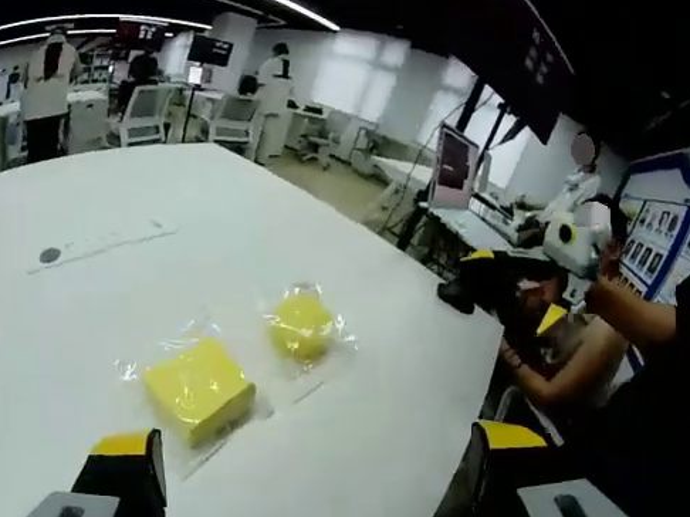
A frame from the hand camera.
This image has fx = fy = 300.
Question: how far the surface at <425, 469> from the surface at <307, 63>
(in metres)
Answer: Roughly 6.03m

Question: Checking: how far is the surface at <217, 458> from my camera right now in metres?
Answer: Roughly 0.21m

Question: Please report the distance between the lens and the surface at <425, 469>. (in metres)
Answer: Roughly 0.27m

Question: How far is the surface at <384, 138> from me, looking through this camera in metres?
Answer: Roughly 4.46m

